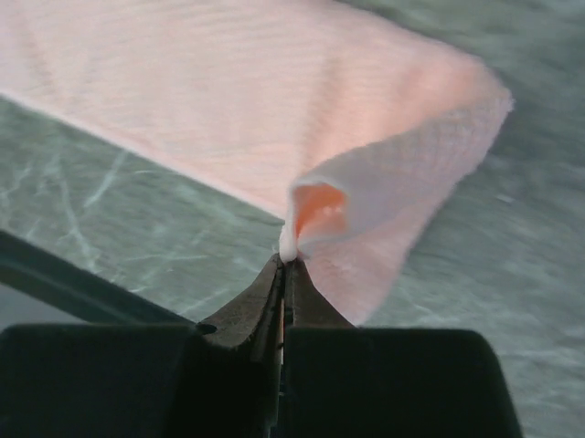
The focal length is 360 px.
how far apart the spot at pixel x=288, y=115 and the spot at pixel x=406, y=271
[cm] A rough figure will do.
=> Approx. 13 cm.
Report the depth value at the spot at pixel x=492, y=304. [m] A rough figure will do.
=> Approx. 0.23 m.
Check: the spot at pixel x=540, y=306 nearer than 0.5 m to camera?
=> Yes.
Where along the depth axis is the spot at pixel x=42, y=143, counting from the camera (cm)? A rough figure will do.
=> Approx. 25 cm.
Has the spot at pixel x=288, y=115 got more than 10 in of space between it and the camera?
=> No.
